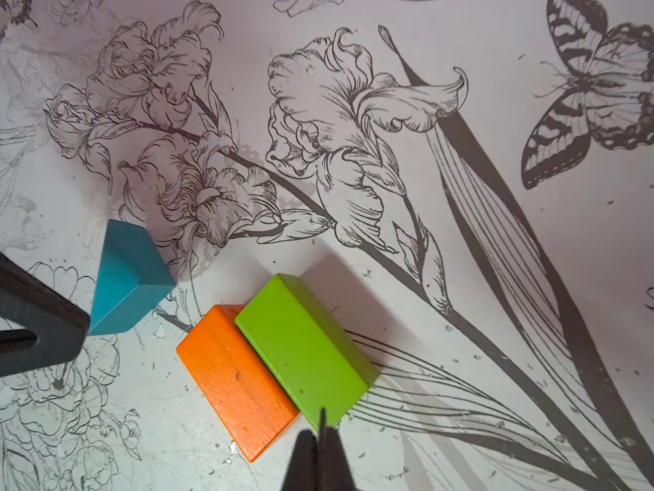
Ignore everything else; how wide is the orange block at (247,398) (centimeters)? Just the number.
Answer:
3.1
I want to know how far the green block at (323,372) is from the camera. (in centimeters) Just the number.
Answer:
16.4
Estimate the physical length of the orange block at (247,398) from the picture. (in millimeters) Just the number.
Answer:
60
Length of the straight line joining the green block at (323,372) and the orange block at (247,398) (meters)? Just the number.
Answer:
0.038
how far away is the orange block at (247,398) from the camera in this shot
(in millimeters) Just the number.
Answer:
173
